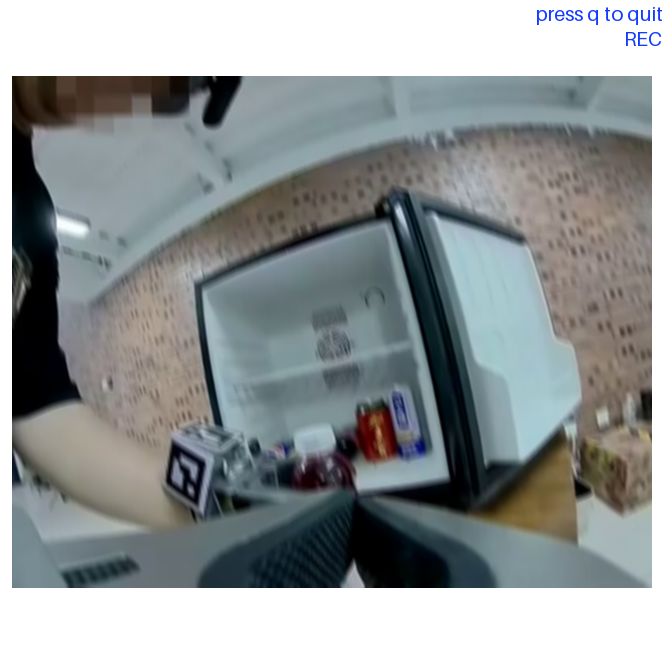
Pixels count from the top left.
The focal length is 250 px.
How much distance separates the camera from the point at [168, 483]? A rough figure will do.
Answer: 8 in
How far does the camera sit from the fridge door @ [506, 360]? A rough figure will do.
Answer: 13 in
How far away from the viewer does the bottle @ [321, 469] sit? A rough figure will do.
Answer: 9 in
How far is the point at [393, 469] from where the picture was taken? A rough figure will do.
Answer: 15 in
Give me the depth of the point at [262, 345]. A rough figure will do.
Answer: 26 in
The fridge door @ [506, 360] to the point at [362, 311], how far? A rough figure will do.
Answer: 14 in
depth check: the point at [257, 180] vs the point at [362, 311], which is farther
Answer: The point at [257, 180]
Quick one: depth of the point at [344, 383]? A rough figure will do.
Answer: 24 in
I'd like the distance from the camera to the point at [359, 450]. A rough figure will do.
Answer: 19 in
